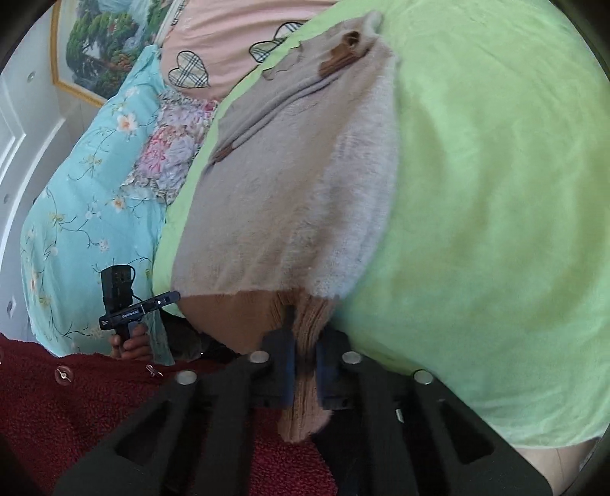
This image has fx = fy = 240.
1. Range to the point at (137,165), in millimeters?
roughly 641 mm
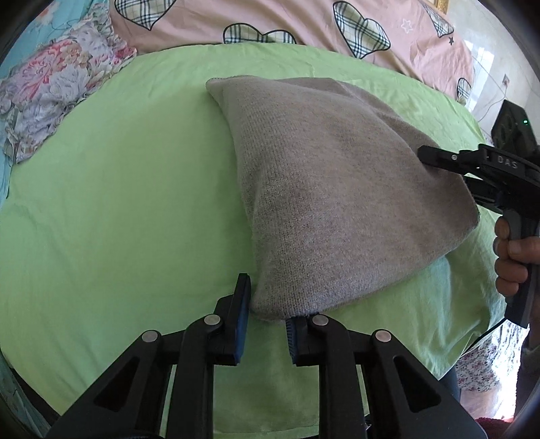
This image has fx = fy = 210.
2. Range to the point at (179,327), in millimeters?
roughly 110 mm
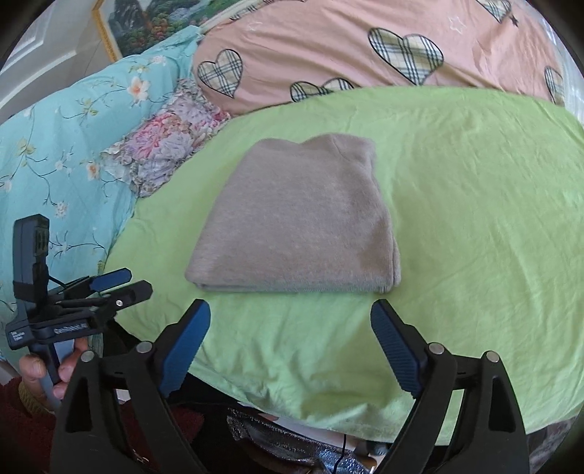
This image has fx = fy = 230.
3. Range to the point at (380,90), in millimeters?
roughly 480 mm
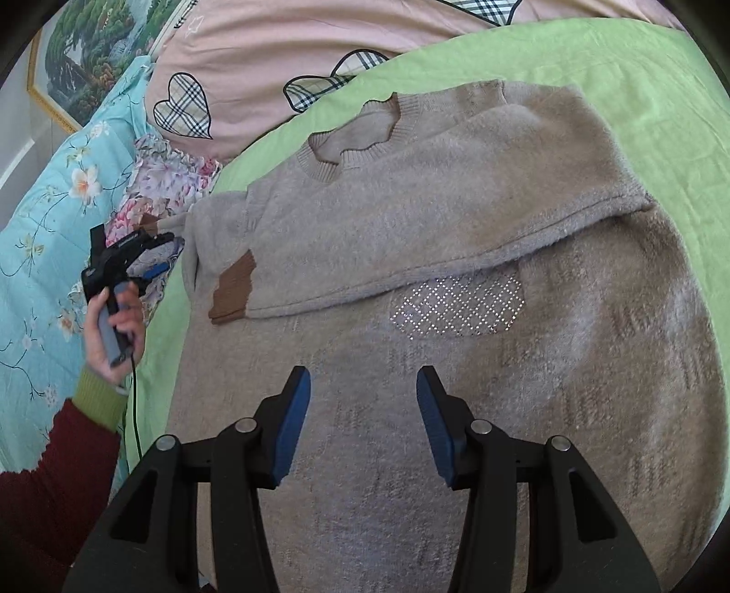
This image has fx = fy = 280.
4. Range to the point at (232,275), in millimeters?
roughly 320 mm
